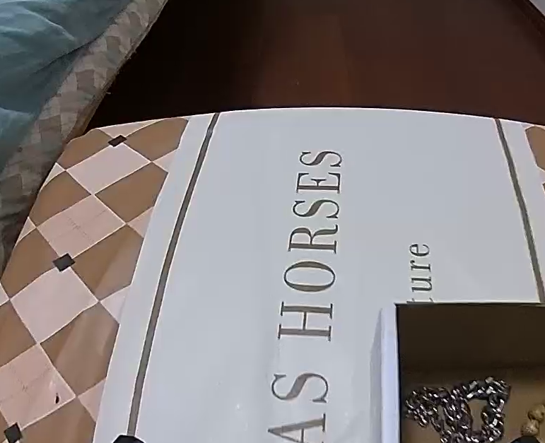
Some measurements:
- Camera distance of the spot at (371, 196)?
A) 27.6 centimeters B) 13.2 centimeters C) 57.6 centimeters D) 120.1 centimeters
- A) 27.6 centimeters
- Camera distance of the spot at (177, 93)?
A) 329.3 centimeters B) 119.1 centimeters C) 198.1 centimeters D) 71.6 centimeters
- B) 119.1 centimeters
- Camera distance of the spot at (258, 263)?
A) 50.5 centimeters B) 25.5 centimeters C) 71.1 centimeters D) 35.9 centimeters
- B) 25.5 centimeters
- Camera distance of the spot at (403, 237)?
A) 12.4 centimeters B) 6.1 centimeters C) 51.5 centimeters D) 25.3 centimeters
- D) 25.3 centimeters
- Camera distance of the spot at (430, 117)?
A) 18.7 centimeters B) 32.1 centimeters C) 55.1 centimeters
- B) 32.1 centimeters
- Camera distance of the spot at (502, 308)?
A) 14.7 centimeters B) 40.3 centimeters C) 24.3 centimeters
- A) 14.7 centimeters
